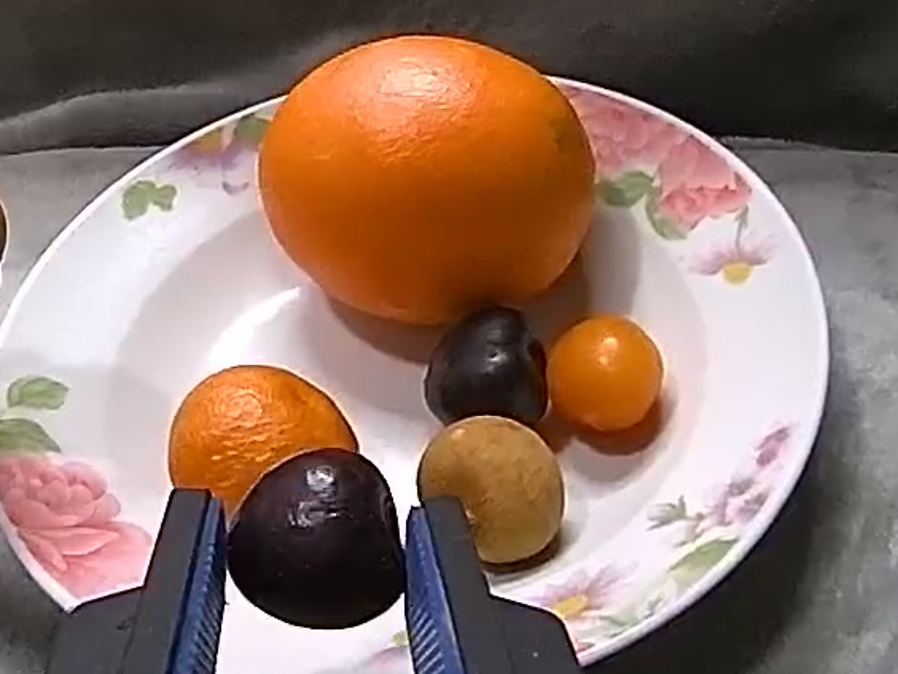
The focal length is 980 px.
<question>Using clock directions with 12 straight ahead, is the dark purple fruit at [311, 545] nearer 3 o'clock or 9 o'clock for someone behind the camera facing the same way?</question>
<answer>9 o'clock.</answer>
<question>If a background remover erased everything farther away than the nearer of the dark purple fruit at [311, 545] and the big orange at [425, 171], would the dark purple fruit at [311, 545] be erased?</question>
<answer>No.</answer>
<question>In which direction, left or right, would the dark purple fruit at [311, 545] travel across the frame if it were taken away from the middle?</question>
<answer>Left.</answer>
<question>Suppose we store range-from-camera for the big orange at [425, 171] and the dark purple fruit at [311, 545]. Which gets the maximum of the two ranges, the big orange at [425, 171] or the dark purple fruit at [311, 545]?</question>
<answer>The big orange.</answer>
